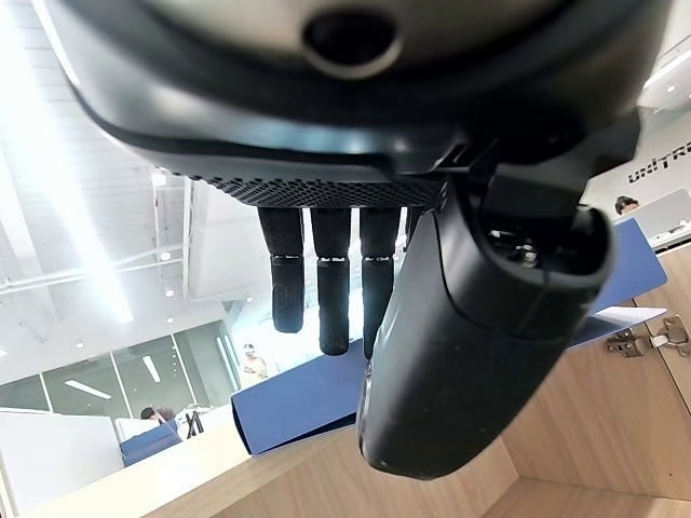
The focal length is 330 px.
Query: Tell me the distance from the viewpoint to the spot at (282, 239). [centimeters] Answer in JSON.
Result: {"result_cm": 14.5}
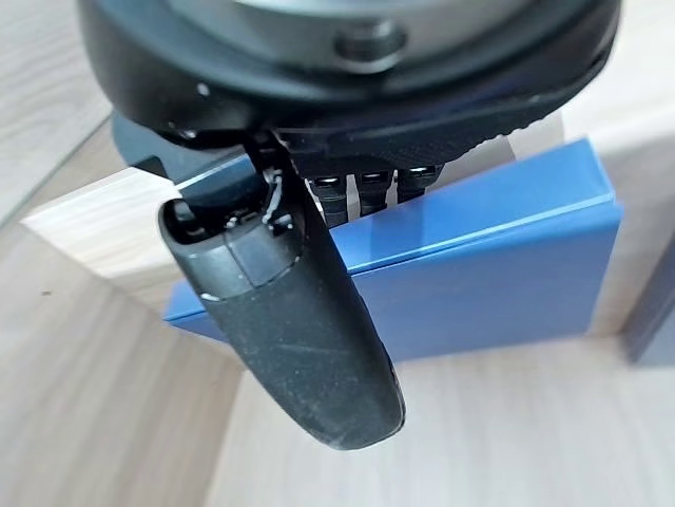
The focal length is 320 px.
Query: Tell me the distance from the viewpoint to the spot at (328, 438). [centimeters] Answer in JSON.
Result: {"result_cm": 8.7}
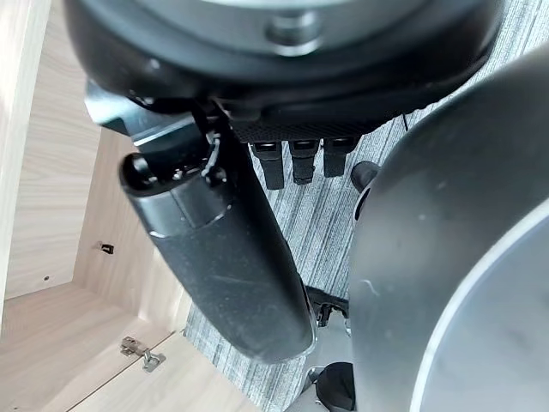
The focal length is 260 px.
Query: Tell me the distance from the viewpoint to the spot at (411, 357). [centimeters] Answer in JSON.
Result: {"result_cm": 6.9}
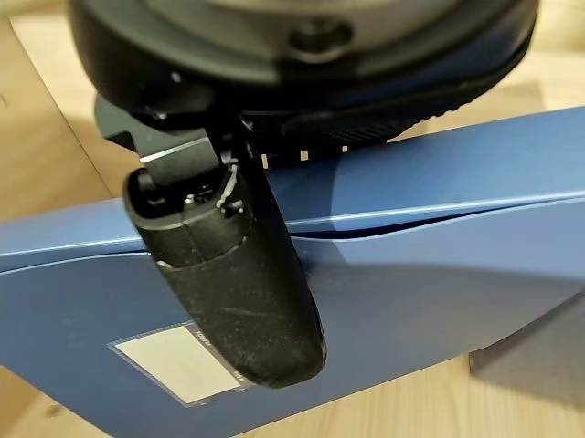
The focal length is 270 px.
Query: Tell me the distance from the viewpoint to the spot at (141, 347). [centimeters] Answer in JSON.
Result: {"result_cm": 11.1}
